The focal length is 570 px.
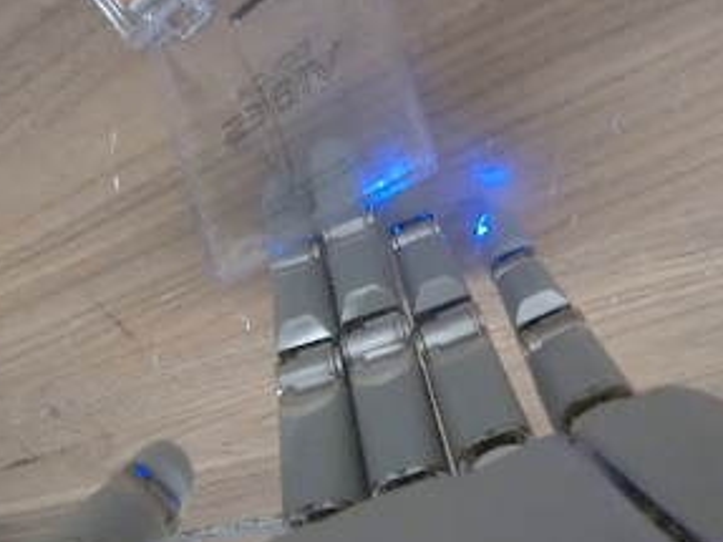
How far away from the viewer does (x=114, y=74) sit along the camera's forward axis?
0.189m

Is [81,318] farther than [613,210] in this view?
Yes

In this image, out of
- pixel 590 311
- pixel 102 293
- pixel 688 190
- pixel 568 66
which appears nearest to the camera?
pixel 568 66

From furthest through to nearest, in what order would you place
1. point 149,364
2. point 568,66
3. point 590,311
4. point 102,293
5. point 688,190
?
point 149,364
point 102,293
point 590,311
point 688,190
point 568,66

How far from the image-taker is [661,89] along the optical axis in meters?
0.170

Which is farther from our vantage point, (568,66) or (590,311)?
(590,311)

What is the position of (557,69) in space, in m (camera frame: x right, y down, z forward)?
(0.058, -0.054, 0.170)

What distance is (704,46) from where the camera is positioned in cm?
16.2

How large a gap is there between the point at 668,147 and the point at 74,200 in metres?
0.212

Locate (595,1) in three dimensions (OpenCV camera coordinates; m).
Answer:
(0.064, -0.066, 0.158)

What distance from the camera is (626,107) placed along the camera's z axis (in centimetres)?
17.5

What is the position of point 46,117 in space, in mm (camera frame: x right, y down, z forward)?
(-105, -46, 202)

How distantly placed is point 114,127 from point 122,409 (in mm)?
169

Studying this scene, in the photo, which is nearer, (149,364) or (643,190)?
(643,190)

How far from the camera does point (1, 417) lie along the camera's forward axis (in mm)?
333

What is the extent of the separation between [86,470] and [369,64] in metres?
0.315

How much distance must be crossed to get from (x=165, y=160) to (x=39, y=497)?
0.310 m

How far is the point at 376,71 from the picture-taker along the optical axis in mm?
176

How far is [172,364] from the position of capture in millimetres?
282

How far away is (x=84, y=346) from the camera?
28.1 cm

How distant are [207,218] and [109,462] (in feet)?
0.704

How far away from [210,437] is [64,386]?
8.0 centimetres

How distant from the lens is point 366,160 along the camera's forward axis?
17.9cm
